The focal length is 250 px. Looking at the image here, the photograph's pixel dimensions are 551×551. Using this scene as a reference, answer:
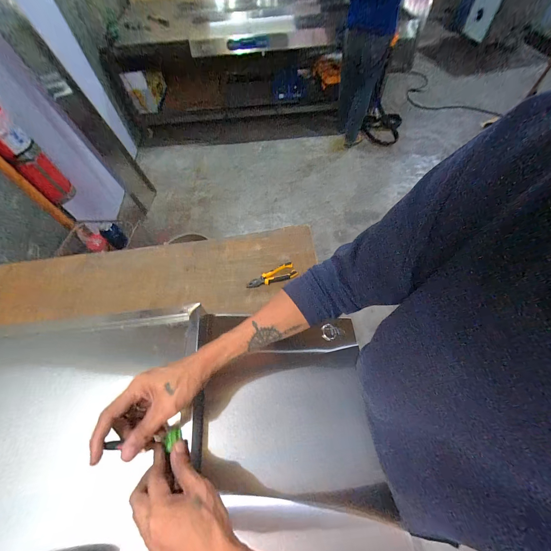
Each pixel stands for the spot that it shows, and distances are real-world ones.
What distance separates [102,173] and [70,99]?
387 millimetres

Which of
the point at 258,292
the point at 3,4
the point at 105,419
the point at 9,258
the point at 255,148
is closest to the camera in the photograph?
the point at 105,419

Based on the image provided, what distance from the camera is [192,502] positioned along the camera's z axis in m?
0.28

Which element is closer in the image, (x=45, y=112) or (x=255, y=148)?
(x=45, y=112)

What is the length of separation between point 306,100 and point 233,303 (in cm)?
232.6

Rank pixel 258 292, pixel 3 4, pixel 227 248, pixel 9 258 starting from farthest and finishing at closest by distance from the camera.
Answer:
pixel 3 4 → pixel 9 258 → pixel 227 248 → pixel 258 292

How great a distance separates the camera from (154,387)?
12.52 inches

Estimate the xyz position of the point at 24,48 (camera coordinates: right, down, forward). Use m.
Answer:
(-1.163, -1.050, 1.156)

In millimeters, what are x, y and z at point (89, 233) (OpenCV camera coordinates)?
(-927, -211, 1245)

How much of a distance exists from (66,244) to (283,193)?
1.44 meters

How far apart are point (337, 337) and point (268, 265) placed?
341 millimetres

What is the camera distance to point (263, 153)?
87.08 inches

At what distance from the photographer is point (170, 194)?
6.945 ft

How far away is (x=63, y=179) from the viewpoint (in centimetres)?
136.0

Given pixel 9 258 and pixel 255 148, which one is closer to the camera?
pixel 9 258

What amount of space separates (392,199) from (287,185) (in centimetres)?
82.9

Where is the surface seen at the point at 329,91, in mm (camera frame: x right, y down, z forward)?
(513, -1753, 2376)

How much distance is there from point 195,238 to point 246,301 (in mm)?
855

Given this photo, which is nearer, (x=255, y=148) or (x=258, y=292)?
(x=258, y=292)

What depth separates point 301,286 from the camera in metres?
0.40

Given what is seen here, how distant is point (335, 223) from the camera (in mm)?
1803

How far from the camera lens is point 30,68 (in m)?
1.20

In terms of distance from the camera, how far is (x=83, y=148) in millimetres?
1468
